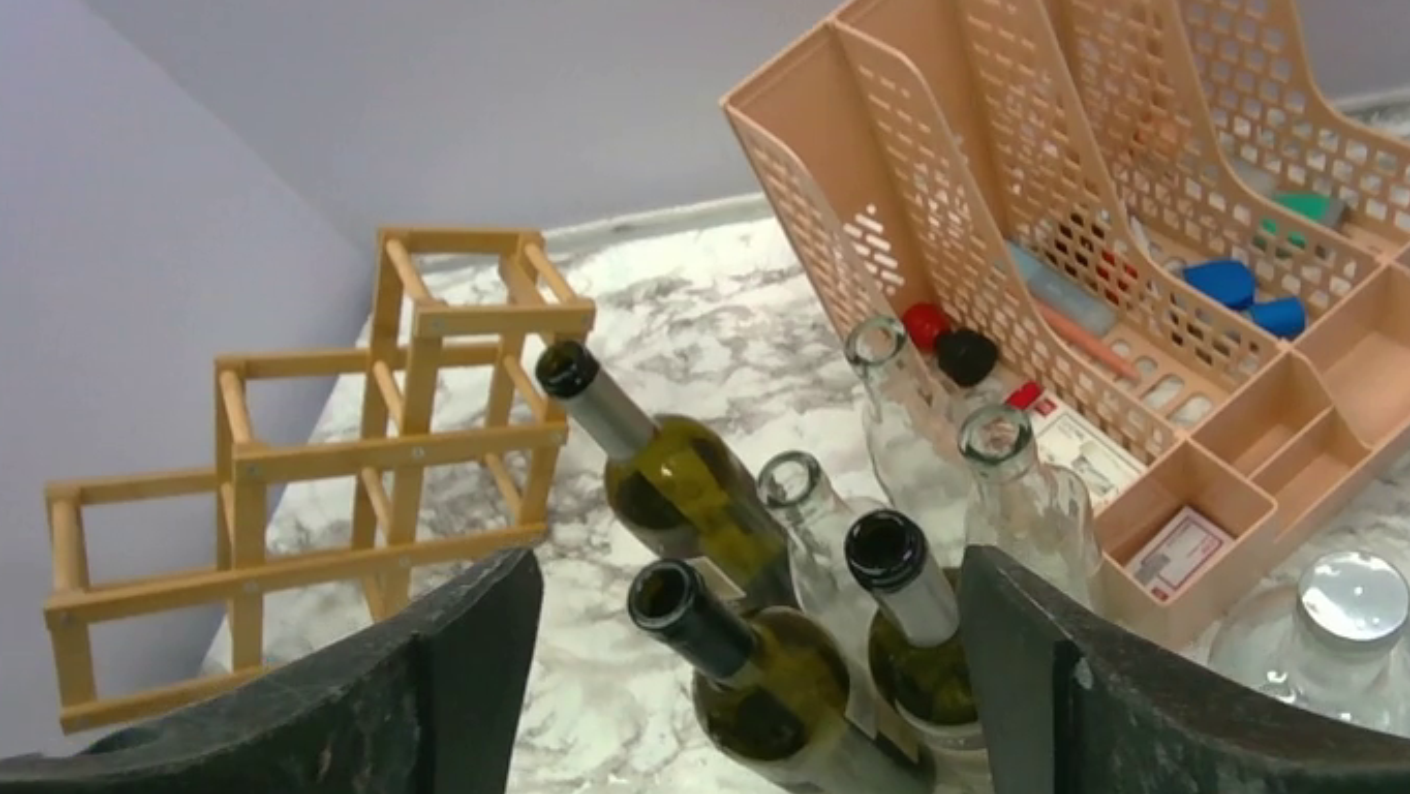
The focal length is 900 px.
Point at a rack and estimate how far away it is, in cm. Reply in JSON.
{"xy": [460, 333], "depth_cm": 60.1}
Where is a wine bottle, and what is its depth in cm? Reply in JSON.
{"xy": [916, 639], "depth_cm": 35.6}
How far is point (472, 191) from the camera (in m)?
0.96
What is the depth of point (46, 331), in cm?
78.0
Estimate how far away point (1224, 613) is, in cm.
53.0
